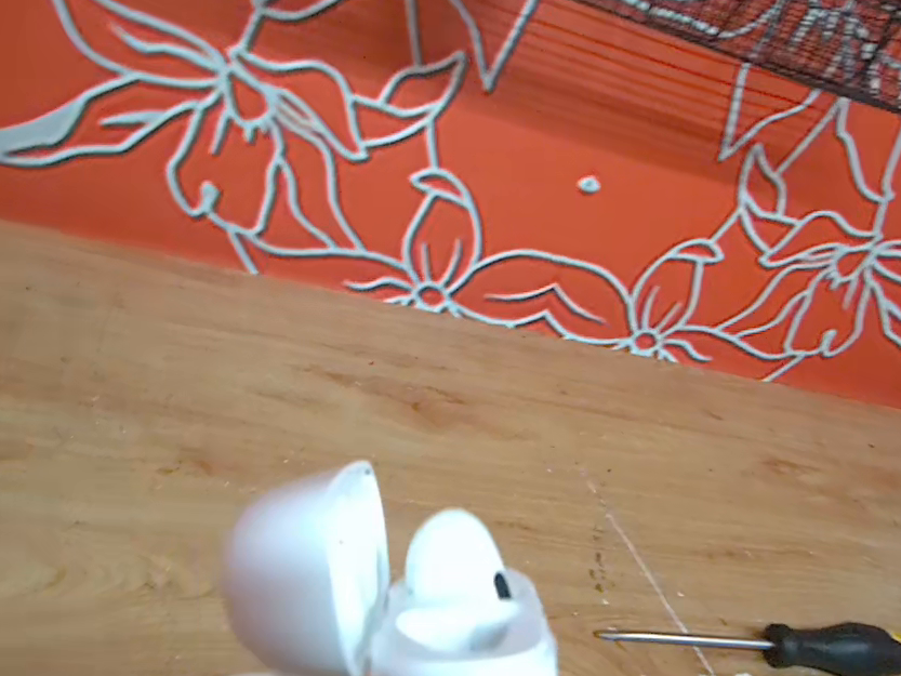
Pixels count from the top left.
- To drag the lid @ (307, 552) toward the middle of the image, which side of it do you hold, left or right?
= right
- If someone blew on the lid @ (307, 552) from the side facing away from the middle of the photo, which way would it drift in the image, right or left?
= right
